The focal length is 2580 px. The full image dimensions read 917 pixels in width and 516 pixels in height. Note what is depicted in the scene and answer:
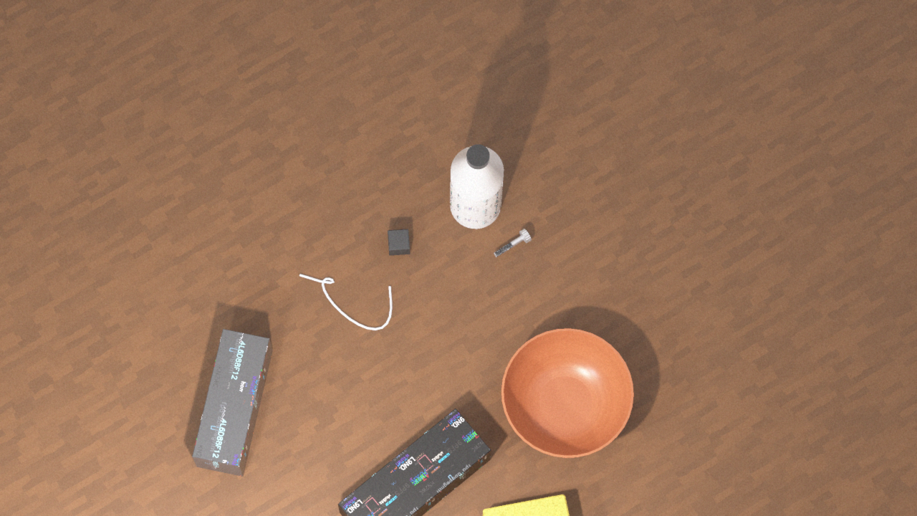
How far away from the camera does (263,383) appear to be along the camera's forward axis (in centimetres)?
343.7

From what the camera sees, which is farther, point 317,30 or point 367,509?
point 317,30

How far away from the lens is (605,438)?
3.405 meters

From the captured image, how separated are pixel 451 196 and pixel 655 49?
37.7cm

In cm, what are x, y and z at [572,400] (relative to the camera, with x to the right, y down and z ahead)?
(15.2, 19.1, 345.3)

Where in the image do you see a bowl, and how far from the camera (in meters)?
[567, 393], 3.455 meters

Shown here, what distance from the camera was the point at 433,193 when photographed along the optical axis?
3.534 m

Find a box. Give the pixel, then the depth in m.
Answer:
(421, 472), 3.360 m

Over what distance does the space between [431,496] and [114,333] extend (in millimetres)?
493

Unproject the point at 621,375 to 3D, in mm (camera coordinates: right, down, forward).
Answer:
(216, 156, 3423)

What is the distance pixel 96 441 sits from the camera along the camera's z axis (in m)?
3.436

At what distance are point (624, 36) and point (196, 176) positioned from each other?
0.626 metres

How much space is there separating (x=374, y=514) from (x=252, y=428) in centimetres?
20.9

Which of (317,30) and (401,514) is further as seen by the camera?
(317,30)

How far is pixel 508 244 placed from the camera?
3.503 m

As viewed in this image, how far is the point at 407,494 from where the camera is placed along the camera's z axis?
3.352 meters

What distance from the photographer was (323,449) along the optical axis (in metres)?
3.436

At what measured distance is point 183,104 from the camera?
356.5 cm
